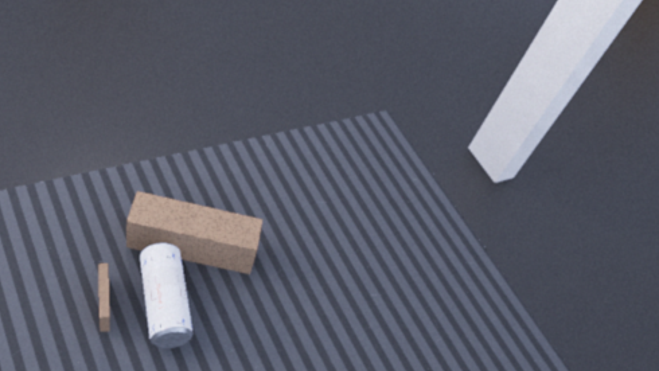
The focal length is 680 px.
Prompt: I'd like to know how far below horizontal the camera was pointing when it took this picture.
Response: roughly 47°

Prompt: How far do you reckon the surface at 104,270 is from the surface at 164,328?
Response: roughly 119 mm

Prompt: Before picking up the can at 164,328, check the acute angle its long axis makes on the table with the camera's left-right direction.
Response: roughly 75°

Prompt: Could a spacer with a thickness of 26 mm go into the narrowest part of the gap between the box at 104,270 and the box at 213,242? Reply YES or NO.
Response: YES

